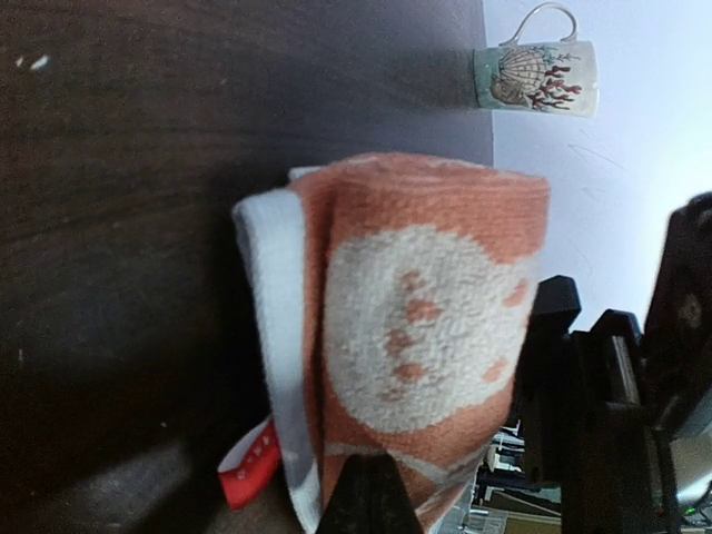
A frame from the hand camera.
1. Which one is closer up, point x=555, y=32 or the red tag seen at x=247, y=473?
red tag seen at x=247, y=473
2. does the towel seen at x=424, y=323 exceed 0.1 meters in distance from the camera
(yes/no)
No
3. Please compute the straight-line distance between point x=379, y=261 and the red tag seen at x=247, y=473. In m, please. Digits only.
0.057
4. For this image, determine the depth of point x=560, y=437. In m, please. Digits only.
0.135
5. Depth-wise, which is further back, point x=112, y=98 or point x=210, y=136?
point x=210, y=136
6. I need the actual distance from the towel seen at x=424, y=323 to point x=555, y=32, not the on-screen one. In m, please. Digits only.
0.659
